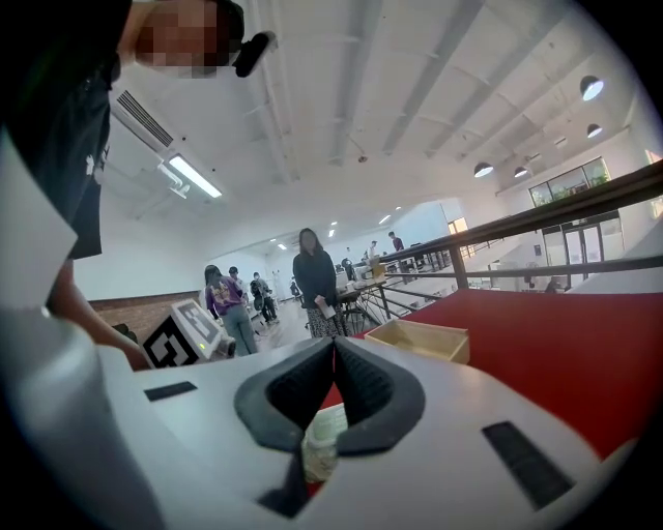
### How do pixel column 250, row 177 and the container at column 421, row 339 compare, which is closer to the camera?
the container at column 421, row 339

